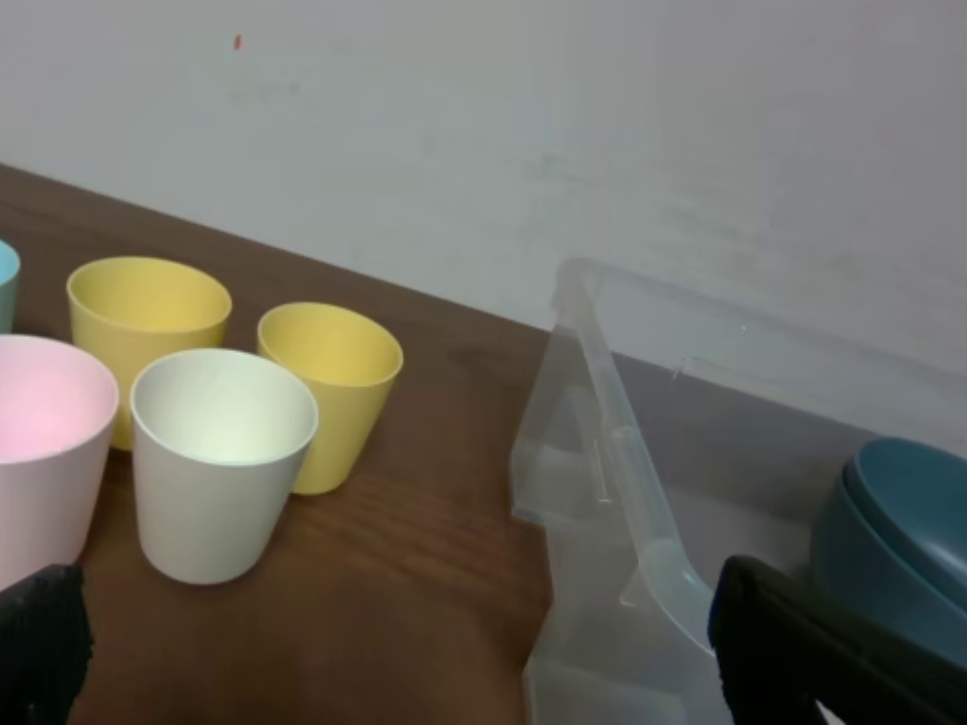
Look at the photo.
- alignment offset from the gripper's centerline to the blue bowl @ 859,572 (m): 0.240 right / 0.168 down
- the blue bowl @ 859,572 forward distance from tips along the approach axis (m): 0.178
